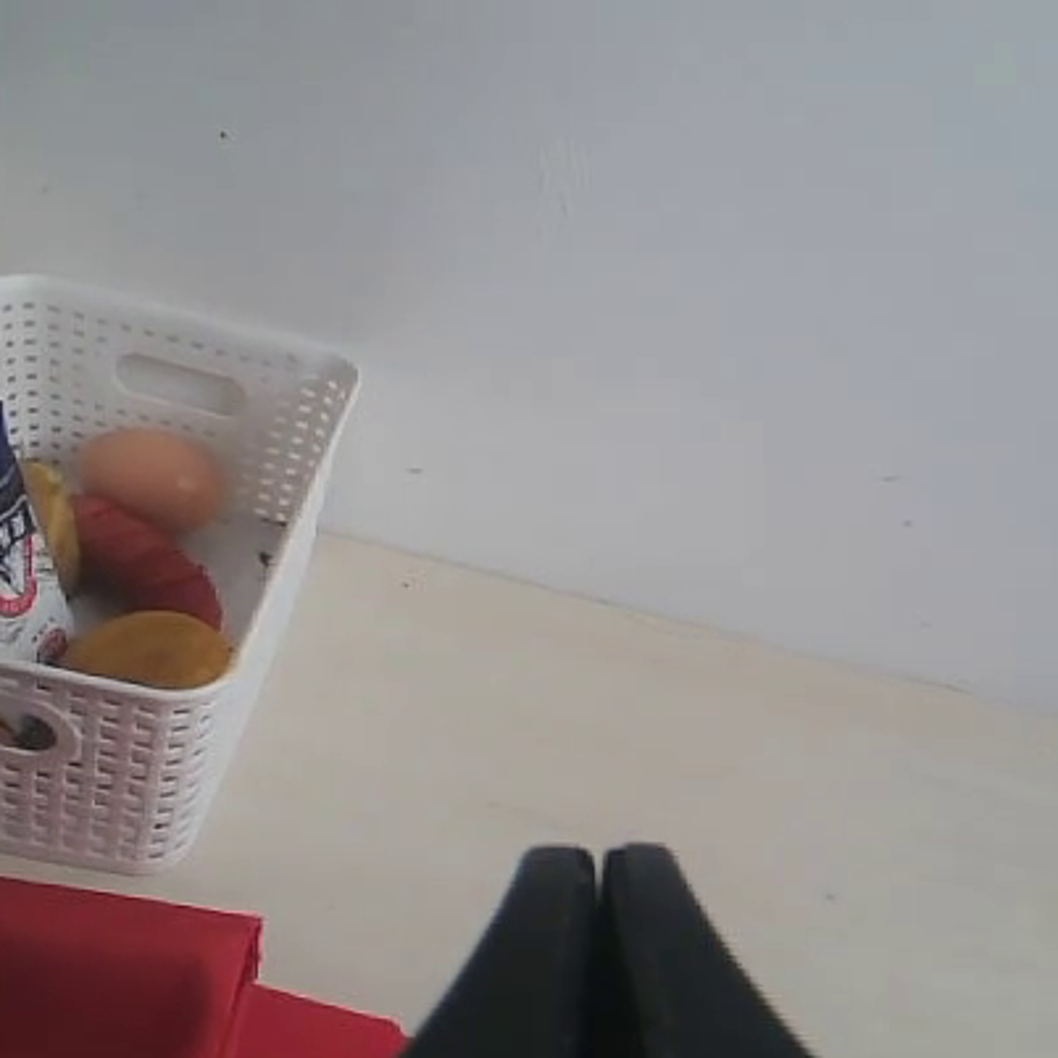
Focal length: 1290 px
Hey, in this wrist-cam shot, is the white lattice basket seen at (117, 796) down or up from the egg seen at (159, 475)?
Down.

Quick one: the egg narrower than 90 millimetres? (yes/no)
Yes.

